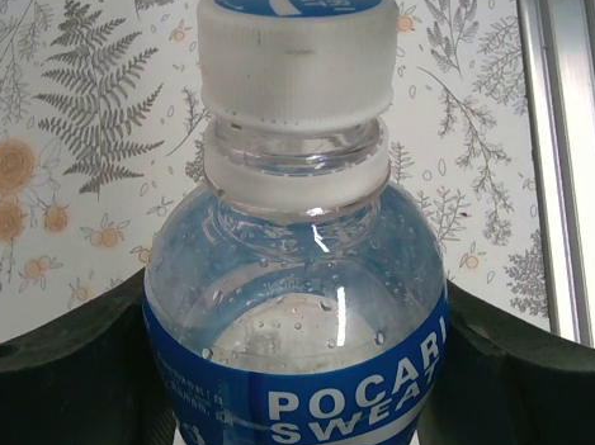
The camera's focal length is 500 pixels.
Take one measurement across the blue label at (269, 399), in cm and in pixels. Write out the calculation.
True span: about 4.7 cm
Edges: (172, 403), (426, 394)
Span in the image = sqrt((426 - 172)^2 + (403 - 394)^2) = 254 px
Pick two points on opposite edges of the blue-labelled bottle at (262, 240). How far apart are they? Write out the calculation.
True span: about 5.6 cm
Edges: (155, 240), (435, 240)
Span in the image = 435 - 155 = 280 px
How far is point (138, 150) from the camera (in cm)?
35.7
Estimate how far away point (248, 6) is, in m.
0.07
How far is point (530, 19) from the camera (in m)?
0.34
